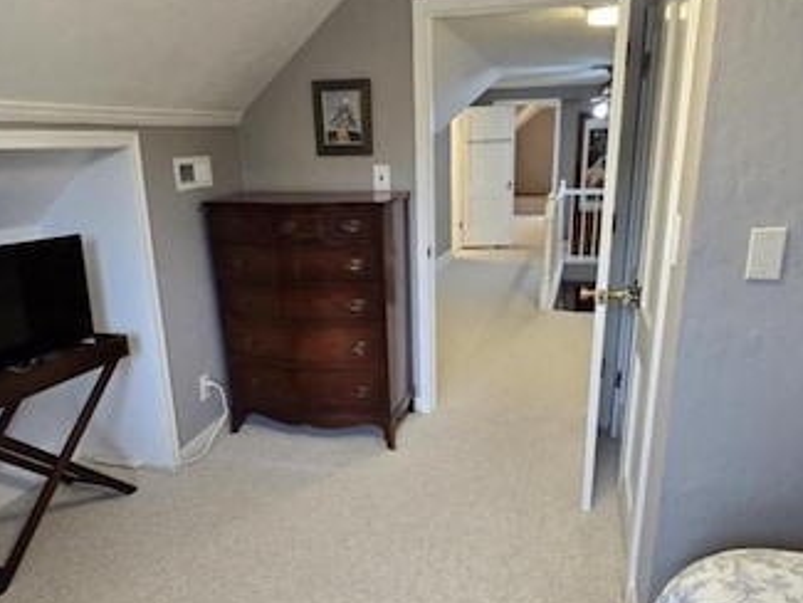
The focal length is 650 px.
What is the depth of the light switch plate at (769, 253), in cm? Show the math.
Opposite edges: (766, 226), (766, 281)
True span ~ 11.6 cm
Span in the image = 281 - 226 = 55 px
Distance from the camera = focal length * true span / span in the image = 650 * 11.6 / 55 = 137.1 cm
